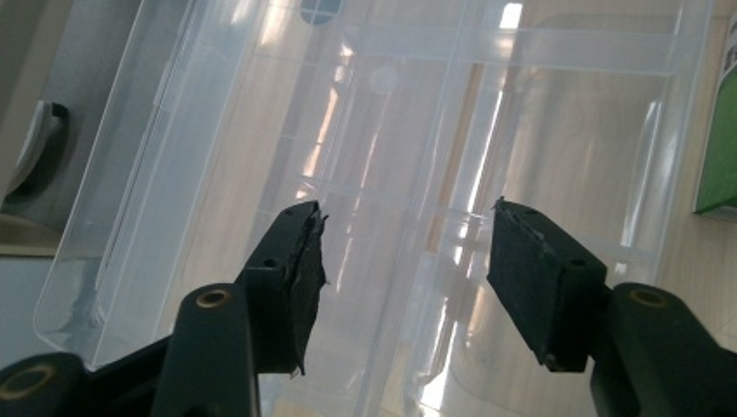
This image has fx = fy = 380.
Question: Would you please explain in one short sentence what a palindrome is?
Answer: A palindrome is a word or phrase that reads the same forwards and backwards.

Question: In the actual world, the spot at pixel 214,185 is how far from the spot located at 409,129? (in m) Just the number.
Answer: 0.215

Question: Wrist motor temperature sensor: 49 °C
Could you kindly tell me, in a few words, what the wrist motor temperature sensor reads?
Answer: 49 °C

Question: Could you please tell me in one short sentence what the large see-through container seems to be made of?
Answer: It seems to be made of clear plastic.

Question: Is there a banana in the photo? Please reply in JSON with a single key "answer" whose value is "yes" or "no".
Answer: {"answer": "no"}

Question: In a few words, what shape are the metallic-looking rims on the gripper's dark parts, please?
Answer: Round, like small rings

